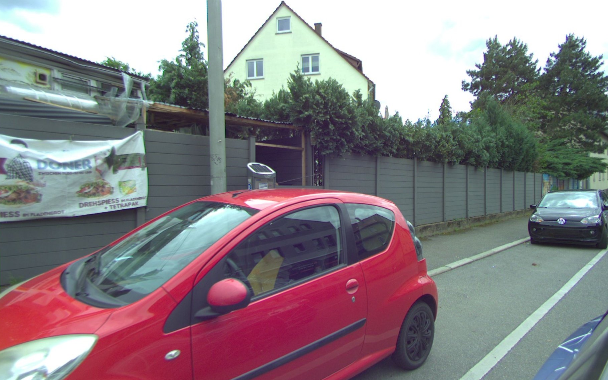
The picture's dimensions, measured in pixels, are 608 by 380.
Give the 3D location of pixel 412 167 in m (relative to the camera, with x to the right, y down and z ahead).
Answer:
(2.99, -0.61, 9.14)

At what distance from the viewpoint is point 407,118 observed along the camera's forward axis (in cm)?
943

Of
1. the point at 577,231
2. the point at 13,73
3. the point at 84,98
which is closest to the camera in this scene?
the point at 13,73

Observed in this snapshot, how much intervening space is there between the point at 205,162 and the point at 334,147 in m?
2.70

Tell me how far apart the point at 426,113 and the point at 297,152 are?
6.48m

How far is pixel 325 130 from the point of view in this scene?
6.47 metres

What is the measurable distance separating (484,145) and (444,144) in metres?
3.67

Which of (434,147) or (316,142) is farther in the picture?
(434,147)

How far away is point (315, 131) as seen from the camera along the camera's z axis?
6287 millimetres

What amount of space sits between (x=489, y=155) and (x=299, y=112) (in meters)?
9.32

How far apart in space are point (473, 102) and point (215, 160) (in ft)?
80.0

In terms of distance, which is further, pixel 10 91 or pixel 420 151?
pixel 420 151

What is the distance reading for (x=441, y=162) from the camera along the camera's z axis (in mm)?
10294

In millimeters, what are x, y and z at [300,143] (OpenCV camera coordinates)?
(-78, -925, 6846)

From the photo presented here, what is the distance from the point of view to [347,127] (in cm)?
672

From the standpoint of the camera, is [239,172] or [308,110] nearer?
[239,172]

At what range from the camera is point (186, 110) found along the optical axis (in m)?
5.03

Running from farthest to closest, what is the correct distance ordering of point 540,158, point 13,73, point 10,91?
1. point 540,158
2. point 13,73
3. point 10,91

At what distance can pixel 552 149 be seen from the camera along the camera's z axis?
71.8ft

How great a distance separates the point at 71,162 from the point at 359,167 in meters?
5.47

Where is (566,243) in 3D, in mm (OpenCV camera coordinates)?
(6938, 1356, 8806)

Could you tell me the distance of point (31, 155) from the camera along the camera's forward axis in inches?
143

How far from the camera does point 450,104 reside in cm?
3719
